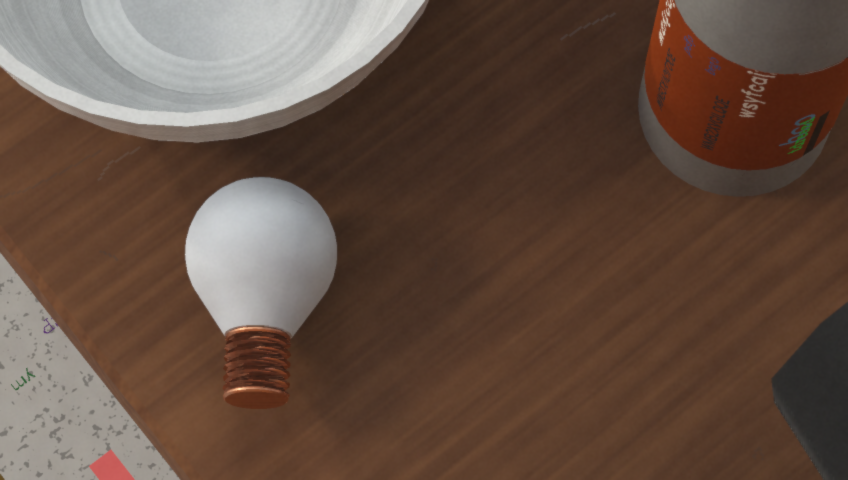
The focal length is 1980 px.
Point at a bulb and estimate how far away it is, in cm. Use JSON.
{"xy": [260, 278], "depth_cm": 40.4}
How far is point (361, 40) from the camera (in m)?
0.438
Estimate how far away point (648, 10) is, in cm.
45.8
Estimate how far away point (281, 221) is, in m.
0.406
